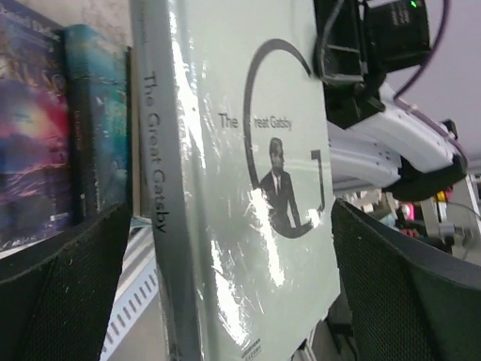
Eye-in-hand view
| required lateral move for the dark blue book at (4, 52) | left |
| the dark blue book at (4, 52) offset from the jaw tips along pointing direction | 7.1 inches |
